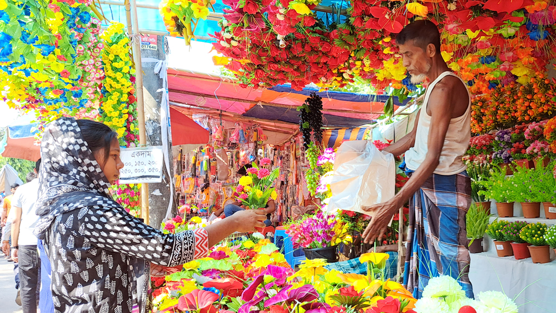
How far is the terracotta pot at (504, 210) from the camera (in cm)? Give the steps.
Edge pixels: (495, 203), (513, 203)
Actual size ≈ 19.7 cm
Apparent size = 513 - 495 = 18 px
Focal length ≈ 400 px
Distance from the camera = focal length · actual size / apparent size = 400 · 19.7 / 18 = 437.8 cm
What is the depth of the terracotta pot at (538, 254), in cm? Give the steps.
Edge pixels: (527, 247), (549, 247)
Actual size ≈ 18.1 cm
Apparent size = 549 - 527 = 22 px
Distance from the camera = focal length · actual size / apparent size = 400 · 18.1 / 22 = 329.1 cm
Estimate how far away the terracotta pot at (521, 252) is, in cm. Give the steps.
Edge pixels: (519, 243), (522, 259)
Actual size ≈ 14.9 cm
Apparent size = √((522 - 519)² + (259 - 243)²) = 16 px
Distance from the camera = focal length · actual size / apparent size = 400 · 14.9 / 16 = 372.5 cm
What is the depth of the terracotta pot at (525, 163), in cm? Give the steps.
Edge pixels: (514, 160), (534, 165)
Actual size ≈ 21.8 cm
Apparent size = √((534 - 514)² + (165 - 160)²) = 21 px
Distance from the camera = focal length · actual size / apparent size = 400 · 21.8 / 21 = 415.2 cm
